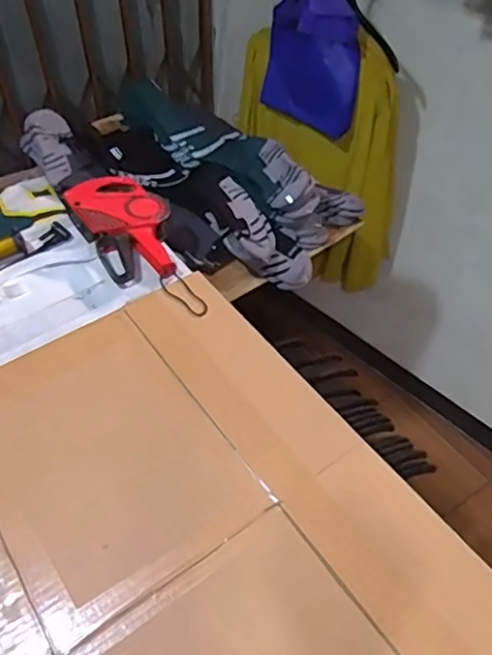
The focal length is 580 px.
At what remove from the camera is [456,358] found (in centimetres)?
182.3

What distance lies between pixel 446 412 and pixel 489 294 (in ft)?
1.457

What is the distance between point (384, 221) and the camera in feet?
5.361

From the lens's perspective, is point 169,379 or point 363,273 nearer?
point 169,379

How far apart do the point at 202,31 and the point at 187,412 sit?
6.057ft

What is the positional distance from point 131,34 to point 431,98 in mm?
1123

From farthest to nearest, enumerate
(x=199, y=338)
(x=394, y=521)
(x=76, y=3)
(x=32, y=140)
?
(x=76, y=3), (x=32, y=140), (x=199, y=338), (x=394, y=521)

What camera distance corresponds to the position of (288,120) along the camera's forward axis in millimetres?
1561

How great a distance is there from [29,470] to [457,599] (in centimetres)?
46.7

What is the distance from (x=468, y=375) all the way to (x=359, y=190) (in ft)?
2.271

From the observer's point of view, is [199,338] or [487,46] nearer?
[199,338]

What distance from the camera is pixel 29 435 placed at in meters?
0.668

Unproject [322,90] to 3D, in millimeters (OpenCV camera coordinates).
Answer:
(188, -580, 1444)

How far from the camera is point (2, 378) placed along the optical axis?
72.3cm

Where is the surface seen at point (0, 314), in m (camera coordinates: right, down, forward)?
(-0.348, -0.017, 0.819)

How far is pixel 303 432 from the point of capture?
0.658 meters

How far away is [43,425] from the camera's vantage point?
2.222ft

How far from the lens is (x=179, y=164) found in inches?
47.66

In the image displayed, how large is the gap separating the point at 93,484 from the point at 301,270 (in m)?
0.558

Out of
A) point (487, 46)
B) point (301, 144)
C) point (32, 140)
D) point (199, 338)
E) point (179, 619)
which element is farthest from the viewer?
point (301, 144)

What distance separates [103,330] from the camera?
2.532ft

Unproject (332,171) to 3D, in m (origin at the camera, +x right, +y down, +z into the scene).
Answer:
(0.233, -0.417, 1.573)

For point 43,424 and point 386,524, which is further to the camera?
point 43,424
